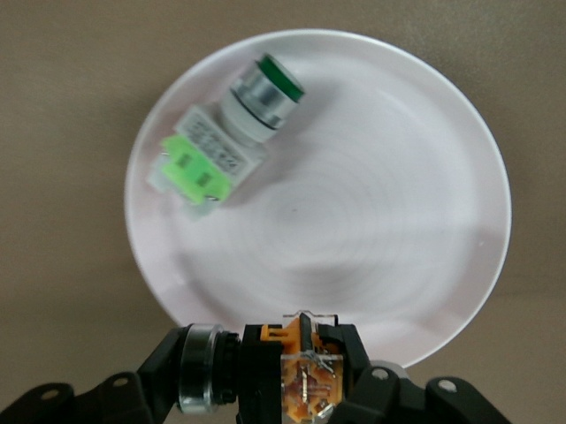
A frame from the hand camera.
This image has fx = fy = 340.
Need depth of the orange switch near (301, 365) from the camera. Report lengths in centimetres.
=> 13.0
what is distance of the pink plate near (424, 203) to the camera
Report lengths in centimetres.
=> 16.8
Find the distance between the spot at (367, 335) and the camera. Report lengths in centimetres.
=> 19.7
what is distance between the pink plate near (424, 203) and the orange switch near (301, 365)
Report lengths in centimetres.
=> 9.7
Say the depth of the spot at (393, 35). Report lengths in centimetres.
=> 14.7
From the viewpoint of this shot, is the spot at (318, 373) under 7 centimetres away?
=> No.
